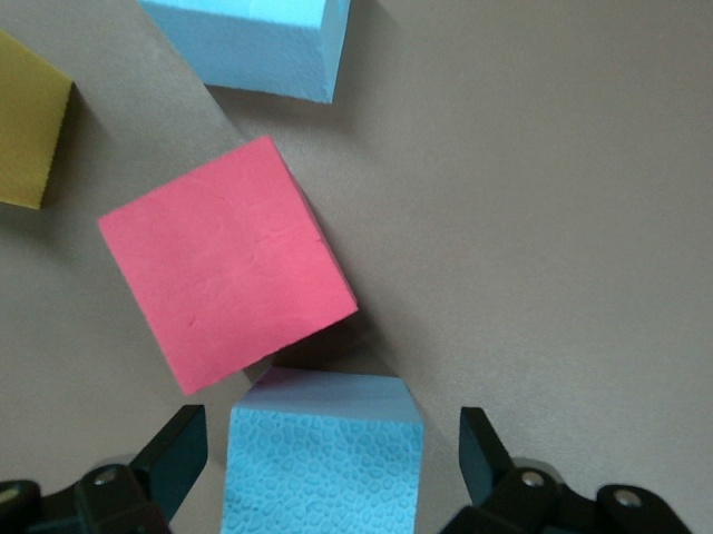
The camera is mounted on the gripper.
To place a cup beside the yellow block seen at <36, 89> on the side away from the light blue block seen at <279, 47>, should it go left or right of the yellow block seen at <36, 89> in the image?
left
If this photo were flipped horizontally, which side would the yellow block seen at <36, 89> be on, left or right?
right
